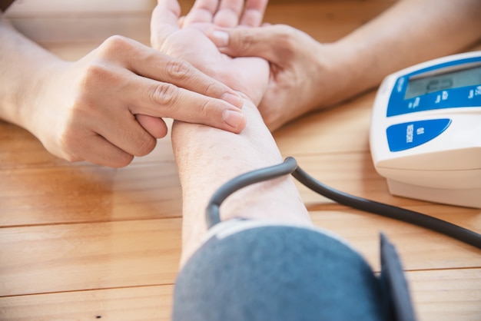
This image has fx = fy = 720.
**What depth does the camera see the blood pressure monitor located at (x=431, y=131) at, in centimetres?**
46.8

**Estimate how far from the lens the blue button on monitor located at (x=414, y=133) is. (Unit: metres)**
0.476

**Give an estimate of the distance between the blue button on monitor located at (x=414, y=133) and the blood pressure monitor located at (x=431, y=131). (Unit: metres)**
0.012

